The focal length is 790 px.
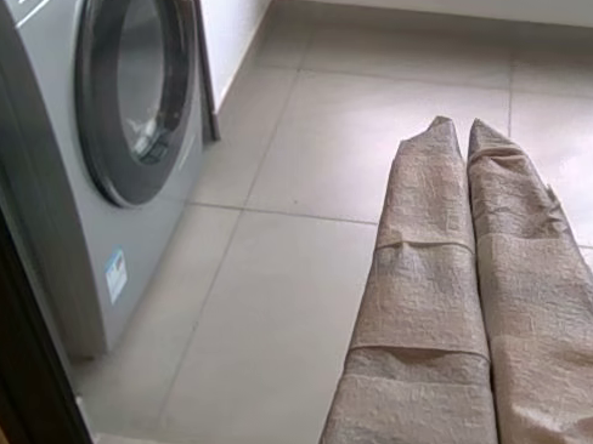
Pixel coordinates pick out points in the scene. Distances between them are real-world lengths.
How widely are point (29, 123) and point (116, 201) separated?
23.6 centimetres

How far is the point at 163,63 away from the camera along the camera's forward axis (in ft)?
4.758

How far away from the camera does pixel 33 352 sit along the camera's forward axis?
1.015 meters

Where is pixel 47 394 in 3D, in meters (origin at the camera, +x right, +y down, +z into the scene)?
(-0.317, 0.226, 1.076)

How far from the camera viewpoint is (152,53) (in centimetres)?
139.7

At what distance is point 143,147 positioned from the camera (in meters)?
1.386

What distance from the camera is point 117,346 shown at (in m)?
1.480

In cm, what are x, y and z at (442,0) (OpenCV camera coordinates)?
(39.8, -59.4, 208.2)

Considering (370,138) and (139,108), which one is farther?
(370,138)

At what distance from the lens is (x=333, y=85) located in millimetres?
1964

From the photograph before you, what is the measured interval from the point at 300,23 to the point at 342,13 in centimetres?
12.0

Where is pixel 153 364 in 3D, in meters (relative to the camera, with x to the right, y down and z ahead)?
(-0.247, 0.256, 1.451)

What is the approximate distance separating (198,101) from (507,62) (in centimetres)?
83.3

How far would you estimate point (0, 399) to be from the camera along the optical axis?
42.76 inches

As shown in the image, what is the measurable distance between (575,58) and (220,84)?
915 millimetres

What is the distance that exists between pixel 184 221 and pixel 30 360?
0.680 meters

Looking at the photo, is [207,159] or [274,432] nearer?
[274,432]

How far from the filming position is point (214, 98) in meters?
1.818

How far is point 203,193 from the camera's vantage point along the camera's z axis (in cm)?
172.8

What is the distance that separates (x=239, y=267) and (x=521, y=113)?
79.2cm

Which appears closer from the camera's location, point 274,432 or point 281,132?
point 274,432
